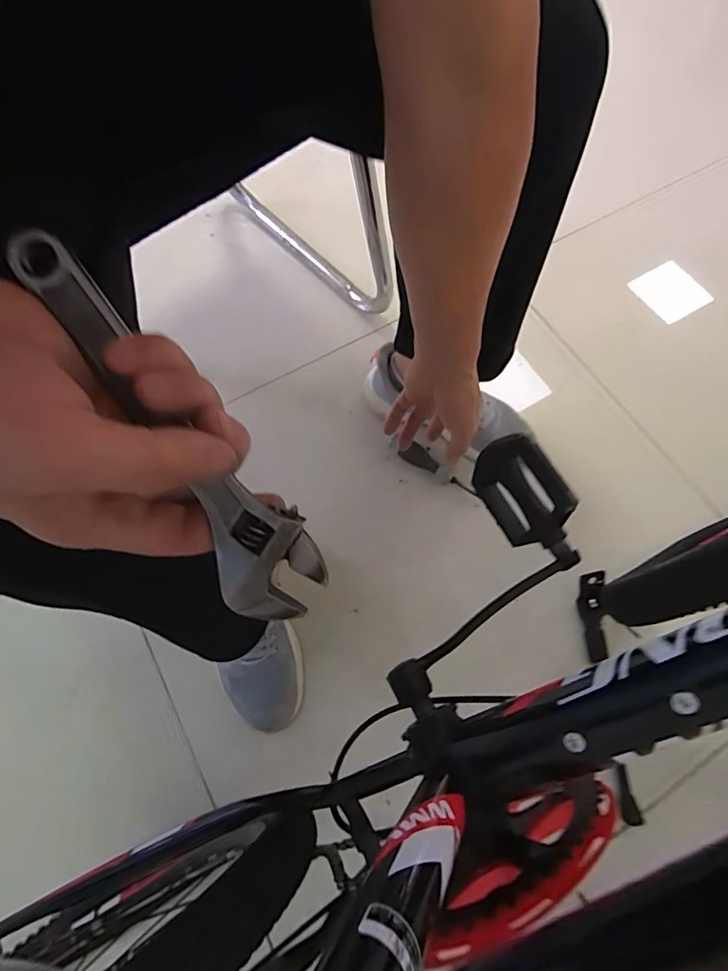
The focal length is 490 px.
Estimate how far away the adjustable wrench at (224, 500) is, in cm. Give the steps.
Edge pixels: (46, 231), (295, 618)
True span across the line of sight ≈ 20.4 cm
Apparent span = √((295 − 46)² + (618 − 231)²) = 460 px
Distance = focal length × true span / apparent span = 490 × 20.4 / 460 = 21.7 cm
